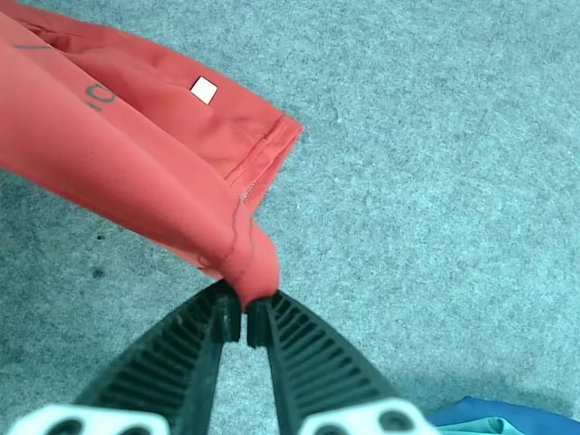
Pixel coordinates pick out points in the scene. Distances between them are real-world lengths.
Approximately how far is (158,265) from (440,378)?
0.228 meters

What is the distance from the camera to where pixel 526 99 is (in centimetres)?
35.6

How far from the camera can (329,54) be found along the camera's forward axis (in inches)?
13.13

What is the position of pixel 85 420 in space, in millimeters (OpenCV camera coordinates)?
(-36, 35, 71)

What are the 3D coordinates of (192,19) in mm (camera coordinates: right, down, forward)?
(-81, -155, 320)

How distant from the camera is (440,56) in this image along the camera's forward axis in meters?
0.349

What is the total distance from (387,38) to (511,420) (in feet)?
1.001

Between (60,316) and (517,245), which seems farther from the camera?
(517,245)

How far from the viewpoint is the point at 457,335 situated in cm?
31.9

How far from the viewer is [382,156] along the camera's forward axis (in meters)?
0.330

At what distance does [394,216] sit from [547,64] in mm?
202

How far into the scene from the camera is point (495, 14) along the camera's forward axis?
362mm

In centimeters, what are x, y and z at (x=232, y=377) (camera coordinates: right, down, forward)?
(-4.5, 11.3, 29.1)

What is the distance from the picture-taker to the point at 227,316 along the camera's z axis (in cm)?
11.8

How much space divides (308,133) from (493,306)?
201mm

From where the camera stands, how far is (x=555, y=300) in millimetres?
336

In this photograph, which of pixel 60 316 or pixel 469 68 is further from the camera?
pixel 469 68

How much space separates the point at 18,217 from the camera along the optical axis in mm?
284

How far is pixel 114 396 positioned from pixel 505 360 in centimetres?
32.3

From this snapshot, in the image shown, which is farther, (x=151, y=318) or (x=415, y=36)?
(x=415, y=36)

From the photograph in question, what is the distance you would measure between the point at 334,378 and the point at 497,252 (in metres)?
0.290
